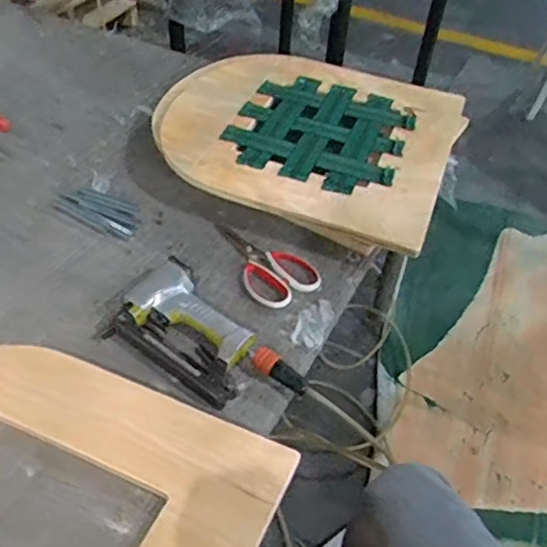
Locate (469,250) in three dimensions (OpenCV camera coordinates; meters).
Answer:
(0.475, -0.057, 1.488)

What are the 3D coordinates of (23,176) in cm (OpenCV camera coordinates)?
(-40.0, -15.5, 97.1)

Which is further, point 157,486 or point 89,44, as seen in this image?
point 89,44

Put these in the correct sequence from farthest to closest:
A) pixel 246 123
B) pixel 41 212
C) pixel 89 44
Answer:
pixel 89 44, pixel 246 123, pixel 41 212

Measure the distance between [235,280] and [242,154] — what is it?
9.04 inches

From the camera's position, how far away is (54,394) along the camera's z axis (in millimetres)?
684

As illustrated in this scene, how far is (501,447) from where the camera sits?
1.25 metres

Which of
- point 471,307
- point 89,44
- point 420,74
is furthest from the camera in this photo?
point 420,74

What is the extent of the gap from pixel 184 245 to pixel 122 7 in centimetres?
206.6

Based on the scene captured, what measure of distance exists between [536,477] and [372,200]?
706 millimetres

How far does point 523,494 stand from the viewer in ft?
3.88

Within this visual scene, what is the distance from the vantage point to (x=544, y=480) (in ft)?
3.94

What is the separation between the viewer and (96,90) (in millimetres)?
1178

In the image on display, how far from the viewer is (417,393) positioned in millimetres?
1346

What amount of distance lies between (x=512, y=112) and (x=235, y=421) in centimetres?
180.2

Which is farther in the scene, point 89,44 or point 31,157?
point 89,44

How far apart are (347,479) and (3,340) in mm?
718

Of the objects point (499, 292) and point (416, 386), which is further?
point (499, 292)

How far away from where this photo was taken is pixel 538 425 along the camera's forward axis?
50.63 inches

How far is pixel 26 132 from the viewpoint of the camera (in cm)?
107.8

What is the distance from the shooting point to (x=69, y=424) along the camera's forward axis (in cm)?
66.2

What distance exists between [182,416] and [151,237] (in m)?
0.31

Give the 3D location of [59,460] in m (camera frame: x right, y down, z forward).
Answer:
(-0.225, 0.197, 0.644)
